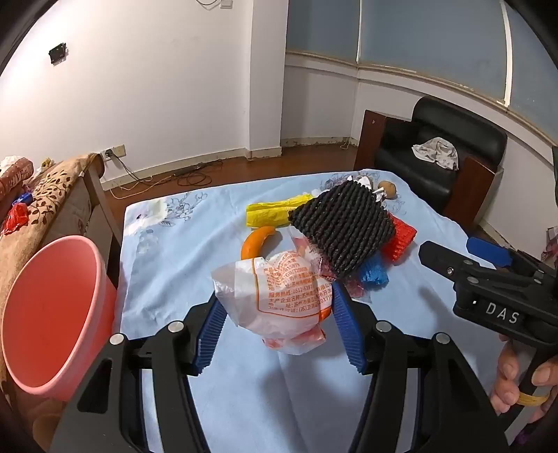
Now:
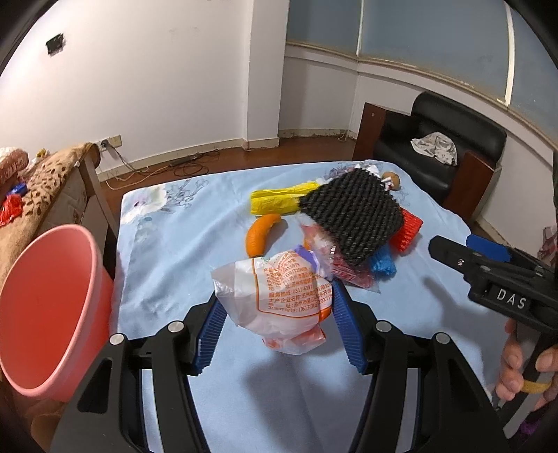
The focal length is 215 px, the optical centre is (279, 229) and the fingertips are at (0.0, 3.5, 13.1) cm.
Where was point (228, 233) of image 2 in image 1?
[225, 246]
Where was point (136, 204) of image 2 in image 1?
[138, 217]
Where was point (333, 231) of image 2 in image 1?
[321, 244]
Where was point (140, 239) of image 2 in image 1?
[142, 251]
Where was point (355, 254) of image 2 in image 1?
[342, 266]
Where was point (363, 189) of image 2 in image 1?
[353, 201]
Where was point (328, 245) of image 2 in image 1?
[317, 257]
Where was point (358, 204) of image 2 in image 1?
[347, 217]
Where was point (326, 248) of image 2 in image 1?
[316, 260]
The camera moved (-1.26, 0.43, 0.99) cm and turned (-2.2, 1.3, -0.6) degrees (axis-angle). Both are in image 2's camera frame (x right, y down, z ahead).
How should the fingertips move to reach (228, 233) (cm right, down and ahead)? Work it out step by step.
Match in image 1: (225, 246)
Lens distortion: small
With the camera's turn undone = (225, 246) rotated by (2.2, -1.3, 0.6) degrees = (220, 237)
Shift in x = 220 - 228 = -8 px, too small to triangulate
Depth ≈ 24.1 cm
Right of the camera = (x - centre x) * depth / focal length = (228 - 279) * 24.1 / 215 = -5.7 cm
Down from the camera = (y - centre y) * depth / focal length = (233 - 229) * 24.1 / 215 = 0.4 cm
Offset = (right, down, depth) - fingertips = (-5.7, 0.4, 24.1) - (0.0, 3.5, 13.1) = (-5.7, -3.1, 11.0) cm
Between the fingers? no
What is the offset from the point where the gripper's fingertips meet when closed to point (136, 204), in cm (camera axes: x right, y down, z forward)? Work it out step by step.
Match in image 1: (138, 217)
Lens distortion: too large to triangulate
Depth ≈ 25.7 cm
Right of the camera ≈ -20.6 cm
Down from the camera ≈ -3.6 cm
Offset = (right, down, depth) - fingertips = (-20.6, -3.6, 25.7) - (0.0, 3.5, 13.1) = (-20.6, -7.1, 12.6) cm
Between the fingers? no
